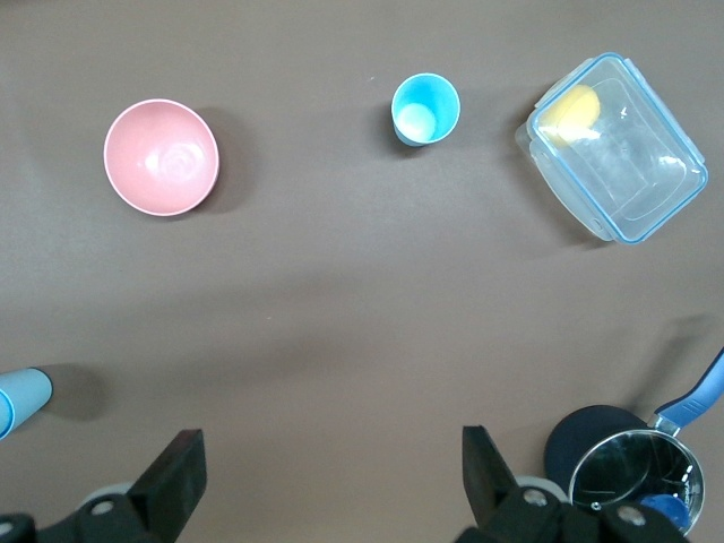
The segment joining the lidded pot @ (x=627, y=470) and the pink bowl @ (x=161, y=156) has a length of 29.0 inches.
As the crow flies, the spot at (x=72, y=223) to the spot at (x=440, y=444) is 22.8 inches.
distance from the spot at (x=434, y=404) to the spot at (x=412, y=502) is roughly 6.0 inches
The pink bowl @ (x=161, y=156) is at a depth of 21.7 inches.
The spot at (x=50, y=503) has a depth from the camera of 24.2 inches.
distance from the spot at (x=50, y=503) to the spot at (x=204, y=263) is roughly 16.3 inches
